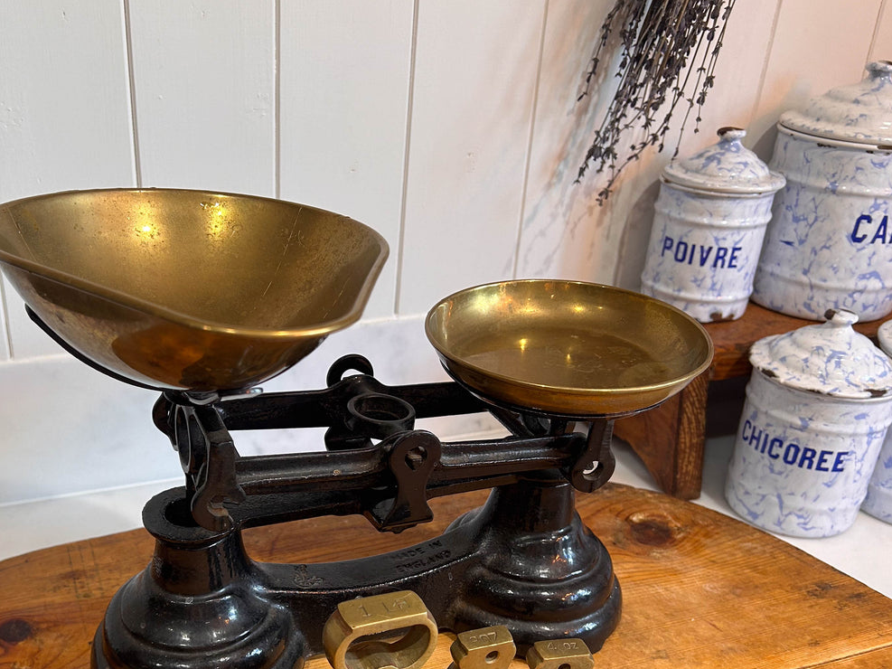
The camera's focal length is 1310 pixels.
> Camera-to-antique weighing scale at pixel [377, 466] range (cm)? Tell me briefly.
58.6 cm or so.
> Which lies at the greater depth: the enamel canister at pixel [810, 428] or the point at [348, 418]? Tell me briefly.
The enamel canister at pixel [810, 428] lies farther out.
> If I'm looking through this camera, how far away is the canister lid at pixel [830, 361] (cm)? Answer in a sentence.
The camera is 84.6 cm from the canister lid at pixel [830, 361].
> Depth estimate for the point at [481, 301], please. Give it in cm. Tell me briefly.
Roughly 65.8 cm.
> What's the depth to the point at [108, 38] (cm)? Tell me briefly.
I'd estimate 77.7 cm.
